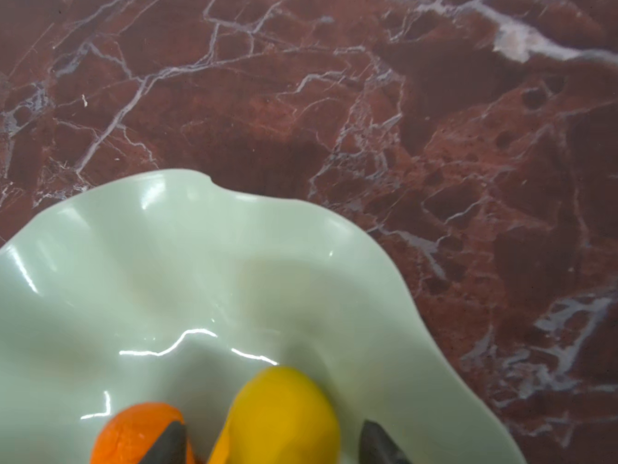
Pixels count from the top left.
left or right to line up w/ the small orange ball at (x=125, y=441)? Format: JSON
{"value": "left"}
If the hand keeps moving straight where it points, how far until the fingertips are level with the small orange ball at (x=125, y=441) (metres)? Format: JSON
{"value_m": 0.014}
